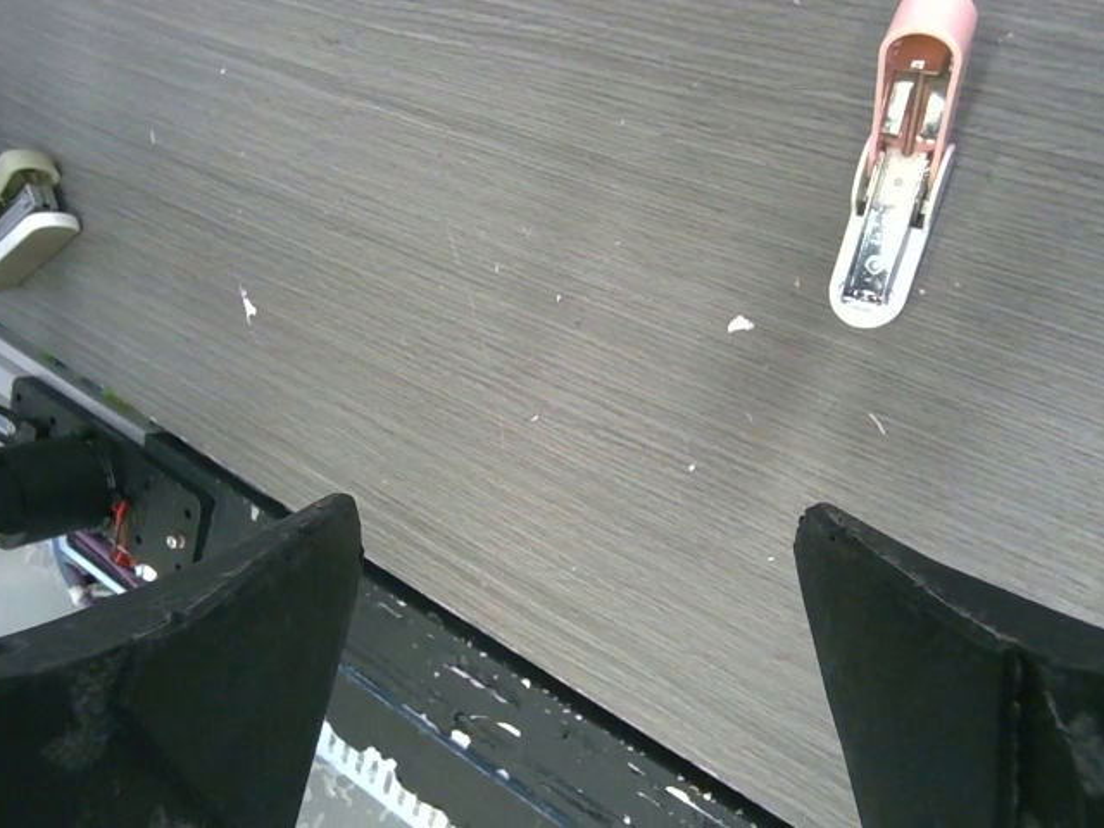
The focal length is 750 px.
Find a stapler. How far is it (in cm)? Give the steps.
Position in the image: (908, 154)
Opposite edges: (863, 153), (949, 171)
Apparent span = √((949 − 863)² + (171 − 153)²) = 88 px
Actual span ≈ 2.8 cm
Depth = focal length × actual span ÷ apparent span = 750 × 2.8 ÷ 88 = 23.9 cm
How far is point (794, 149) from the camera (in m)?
0.280
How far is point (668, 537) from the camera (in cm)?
32.7
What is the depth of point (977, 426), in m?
0.267
